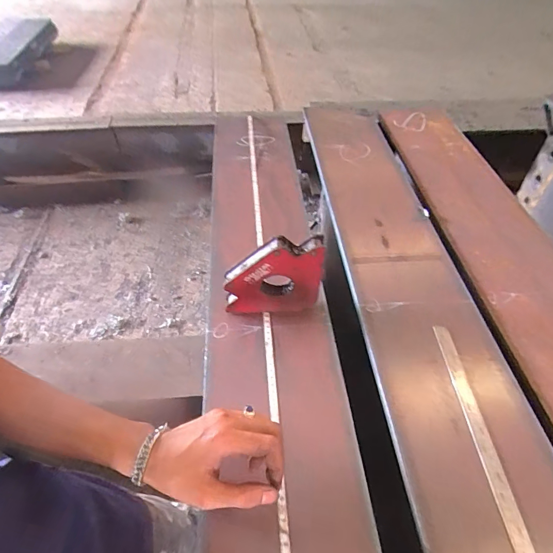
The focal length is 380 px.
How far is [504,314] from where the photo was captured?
588mm

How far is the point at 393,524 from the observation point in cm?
51.7

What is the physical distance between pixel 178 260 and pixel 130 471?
1.609 metres

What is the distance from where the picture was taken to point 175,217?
2.001m

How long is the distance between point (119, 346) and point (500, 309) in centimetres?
98.0

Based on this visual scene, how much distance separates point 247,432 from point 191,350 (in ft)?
2.616

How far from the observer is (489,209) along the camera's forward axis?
0.718 meters

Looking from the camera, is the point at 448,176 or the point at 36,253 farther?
the point at 36,253

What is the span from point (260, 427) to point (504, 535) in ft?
0.883

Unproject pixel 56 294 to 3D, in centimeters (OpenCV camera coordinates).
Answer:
(-98.6, 8.2, 168.5)

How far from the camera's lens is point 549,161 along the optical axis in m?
1.155

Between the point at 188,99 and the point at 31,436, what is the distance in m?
2.487

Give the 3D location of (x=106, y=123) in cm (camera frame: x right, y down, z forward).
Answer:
(-77.0, -69.3, 169.8)

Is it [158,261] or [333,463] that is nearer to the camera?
[333,463]

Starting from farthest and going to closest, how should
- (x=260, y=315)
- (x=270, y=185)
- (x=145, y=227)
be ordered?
1. (x=145, y=227)
2. (x=270, y=185)
3. (x=260, y=315)

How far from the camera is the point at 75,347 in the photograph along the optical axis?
1.090 m

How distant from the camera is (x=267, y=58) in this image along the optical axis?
2.588 metres

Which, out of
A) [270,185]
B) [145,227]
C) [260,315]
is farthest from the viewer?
[145,227]

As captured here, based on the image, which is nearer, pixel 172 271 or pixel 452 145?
pixel 452 145

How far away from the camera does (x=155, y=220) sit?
198.3cm

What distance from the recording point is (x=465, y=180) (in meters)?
0.778

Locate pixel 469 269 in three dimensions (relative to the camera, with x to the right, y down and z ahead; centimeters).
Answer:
(33.2, -1.2, 64.6)

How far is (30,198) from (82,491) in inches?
77.30
